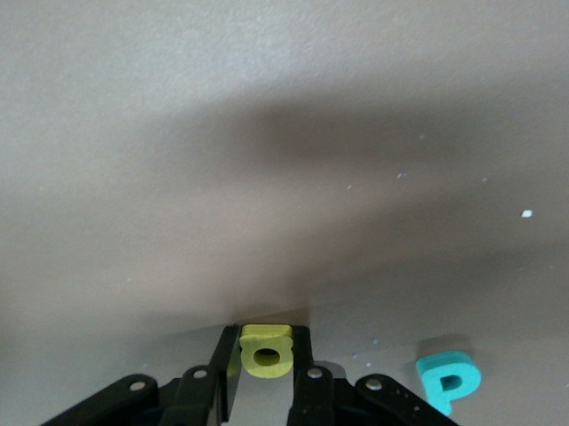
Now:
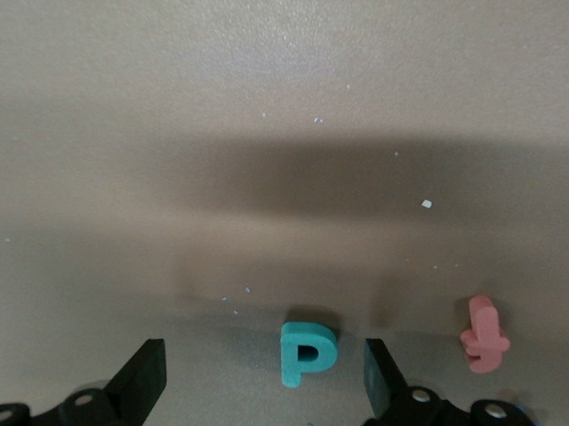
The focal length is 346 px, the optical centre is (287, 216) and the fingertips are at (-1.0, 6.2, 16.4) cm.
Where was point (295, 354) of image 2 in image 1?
[439, 387]
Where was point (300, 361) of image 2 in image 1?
[446, 391]
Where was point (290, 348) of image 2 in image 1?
[433, 383]
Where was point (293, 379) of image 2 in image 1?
[444, 409]
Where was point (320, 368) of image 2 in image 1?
[467, 392]
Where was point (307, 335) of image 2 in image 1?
[446, 367]
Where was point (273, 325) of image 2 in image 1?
[407, 365]
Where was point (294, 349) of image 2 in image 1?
[437, 382]
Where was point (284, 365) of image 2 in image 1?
[431, 399]
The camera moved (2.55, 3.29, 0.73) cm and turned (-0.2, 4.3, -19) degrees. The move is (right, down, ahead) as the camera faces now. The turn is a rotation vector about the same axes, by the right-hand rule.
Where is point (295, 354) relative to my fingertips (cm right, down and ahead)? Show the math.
Same point in image 1: (439, 387)
Lens distortion: small
With the camera's turn undone = (439, 387) rotated by (0.2, -4.3, 19) degrees = (348, 417)
Parallax in y = 417 − 354 = 63 px
Pixels from centre = 417 − 216 = 201 px
Depth = (focal length × move down − pixels from centre × move ahead) / parallax = (346 × 3.29 − 201 × 0.73) / 63 = (1138.34 − 146.73) / 63 = 991.61 / 63 = 15.7 cm
Right of the camera = (x − centre x) × depth / focal length = (295 − 287) × 15.7 / 346 = 0.4 cm
Down from the camera = (y − centre y) × depth / focal length = (354 − 216) × 15.7 / 346 = 6.3 cm
Offset = (right, down, depth) − fingertips = (0.4, 6.3, 15.7) − (-1.0, 6.2, 16.4) = (1.4, 0.1, -0.7) cm
Would the fingertips close on that exact spot? yes
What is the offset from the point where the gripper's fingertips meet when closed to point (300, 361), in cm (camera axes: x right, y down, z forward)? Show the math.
Same point in image 1: (446, 391)
Lens distortion: small
With the camera's turn undone = (446, 391) rotated by (0.2, -4.3, 19) degrees = (353, 422)
Parallax in y = 422 − 361 = 61 px
Pixels from centre = 422 − 216 = 206 px
Depth = (focal length × move down − pixels from centre × move ahead) / parallax = (346 × 3.29 − 206 × 0.73) / 61 = (1138.34 − 150.38) / 61 = 987.96 / 61 = 16.2 cm
Right of the camera = (x − centre x) × depth / focal length = (300 − 287) × 16.2 / 346 = 0.6 cm
Down from the camera = (y − centre y) × depth / focal length = (361 − 216) × 16.2 / 346 = 6.8 cm
Offset = (right, down, depth) − fingertips = (0.6, 6.8, 16.2) − (-1.0, 6.2, 16.4) = (1.6, 0.6, -0.2) cm
Would the fingertips close on that exact spot? yes
